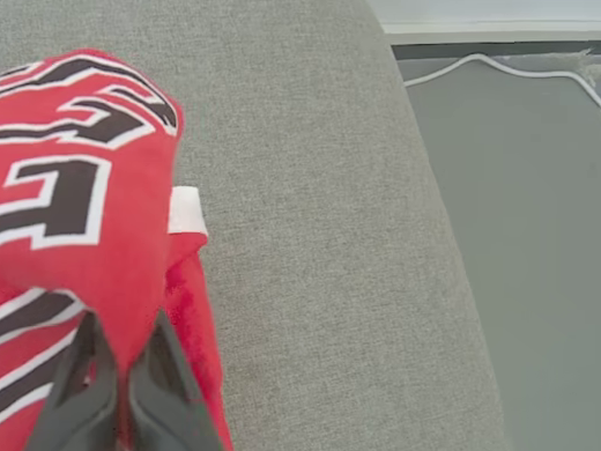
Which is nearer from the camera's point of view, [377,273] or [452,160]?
[377,273]

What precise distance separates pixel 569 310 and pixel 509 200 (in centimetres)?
17.7

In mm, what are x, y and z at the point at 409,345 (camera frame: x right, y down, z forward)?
(55, 63, 320)

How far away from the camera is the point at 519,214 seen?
0.954 meters

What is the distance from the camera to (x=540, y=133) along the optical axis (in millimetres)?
1013

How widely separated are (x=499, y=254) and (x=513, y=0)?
0.349 meters

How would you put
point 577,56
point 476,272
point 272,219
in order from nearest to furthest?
point 272,219 → point 476,272 → point 577,56

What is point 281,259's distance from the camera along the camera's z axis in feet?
0.985

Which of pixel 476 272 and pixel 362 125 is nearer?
pixel 362 125

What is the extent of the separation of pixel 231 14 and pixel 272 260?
0.500 ft

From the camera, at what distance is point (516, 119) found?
1.004 m

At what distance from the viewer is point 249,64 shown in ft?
1.097

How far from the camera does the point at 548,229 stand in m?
0.964

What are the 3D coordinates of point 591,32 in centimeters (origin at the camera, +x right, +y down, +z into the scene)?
(40.7, -27.6, 96.7)

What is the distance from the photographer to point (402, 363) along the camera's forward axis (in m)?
0.315

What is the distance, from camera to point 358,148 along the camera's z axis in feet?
1.130

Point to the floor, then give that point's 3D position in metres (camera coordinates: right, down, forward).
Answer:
(562,307), at (0.363, 0.119, 0.932)

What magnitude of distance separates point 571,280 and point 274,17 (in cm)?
74.2
